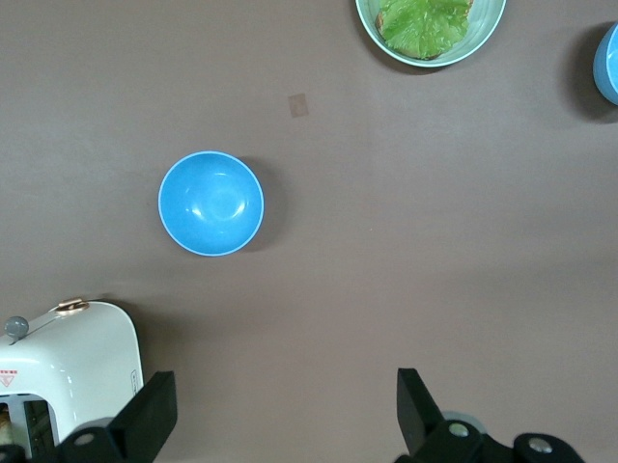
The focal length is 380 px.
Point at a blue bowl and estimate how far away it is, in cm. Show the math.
Position in the image: (210, 197)
Endpoints: (158, 204), (263, 204)
Size in the image = 263 - 158 = 105 px
Real size ~ 13.3 cm
Distance from the camera = focal length * real size / size in the image = 380 * 13.3 / 105 = 48.1 cm
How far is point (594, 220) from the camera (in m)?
0.55
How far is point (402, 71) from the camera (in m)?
0.51
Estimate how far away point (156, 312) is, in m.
0.55
